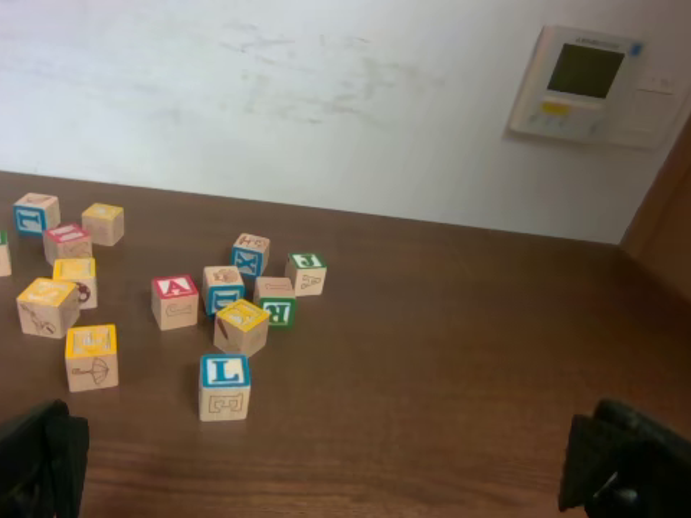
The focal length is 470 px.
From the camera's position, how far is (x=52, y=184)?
546 millimetres

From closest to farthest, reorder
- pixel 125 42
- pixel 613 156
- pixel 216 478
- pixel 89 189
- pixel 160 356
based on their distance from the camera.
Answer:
pixel 216 478 → pixel 160 356 → pixel 125 42 → pixel 89 189 → pixel 613 156

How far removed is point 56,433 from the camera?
3.11 inches

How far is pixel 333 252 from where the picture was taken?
536 millimetres

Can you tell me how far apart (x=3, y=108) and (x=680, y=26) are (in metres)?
0.841

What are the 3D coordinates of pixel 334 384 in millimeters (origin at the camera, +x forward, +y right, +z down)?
(351, -9, 94)

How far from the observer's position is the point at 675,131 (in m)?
0.688

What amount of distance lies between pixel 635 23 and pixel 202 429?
680mm

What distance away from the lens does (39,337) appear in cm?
32.4

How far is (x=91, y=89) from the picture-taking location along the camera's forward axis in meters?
0.531

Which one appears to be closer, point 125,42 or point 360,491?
point 360,491

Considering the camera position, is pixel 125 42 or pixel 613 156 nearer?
pixel 125 42

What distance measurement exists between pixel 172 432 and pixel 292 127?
0.419m

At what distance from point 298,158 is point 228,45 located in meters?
0.162

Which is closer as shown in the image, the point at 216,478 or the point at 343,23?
the point at 216,478

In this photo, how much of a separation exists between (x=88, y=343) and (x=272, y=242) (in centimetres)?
26.3

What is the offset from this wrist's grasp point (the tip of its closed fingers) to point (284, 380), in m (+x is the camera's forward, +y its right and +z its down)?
(0.249, -0.037, 0.055)

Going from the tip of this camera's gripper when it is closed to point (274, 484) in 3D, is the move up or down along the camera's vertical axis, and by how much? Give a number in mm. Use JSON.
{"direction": "down", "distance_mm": 96}

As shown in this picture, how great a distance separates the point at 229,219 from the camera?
0.558 meters

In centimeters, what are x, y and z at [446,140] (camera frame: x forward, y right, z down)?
(63.7, 13.4, -15.9)

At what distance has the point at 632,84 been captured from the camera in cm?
64.5

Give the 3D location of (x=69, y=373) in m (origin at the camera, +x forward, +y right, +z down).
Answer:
(0.282, -0.176, 0.073)

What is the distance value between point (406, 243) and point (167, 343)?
340mm

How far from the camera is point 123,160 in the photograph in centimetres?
57.6

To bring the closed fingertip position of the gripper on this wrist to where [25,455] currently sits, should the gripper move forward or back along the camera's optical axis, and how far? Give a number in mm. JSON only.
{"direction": "back", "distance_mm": 24}

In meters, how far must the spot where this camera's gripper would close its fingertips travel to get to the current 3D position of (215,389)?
0.207

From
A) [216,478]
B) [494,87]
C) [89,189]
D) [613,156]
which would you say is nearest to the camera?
[216,478]
